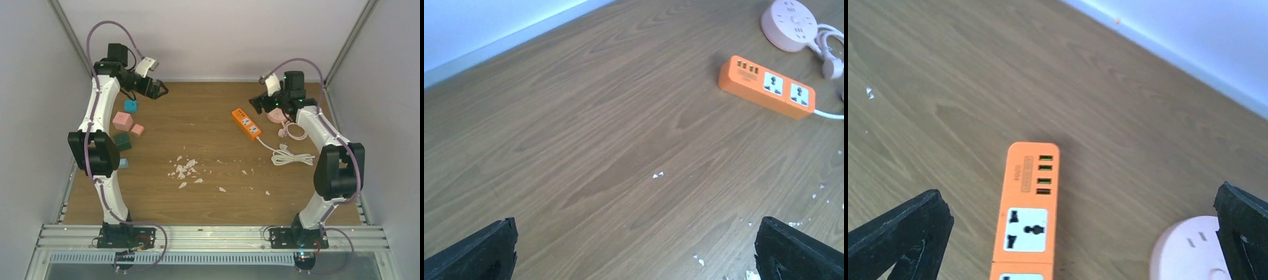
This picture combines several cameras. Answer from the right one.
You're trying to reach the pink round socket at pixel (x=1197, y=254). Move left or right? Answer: Right
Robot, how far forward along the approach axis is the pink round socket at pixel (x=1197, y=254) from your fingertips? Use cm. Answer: 8.9 centimeters
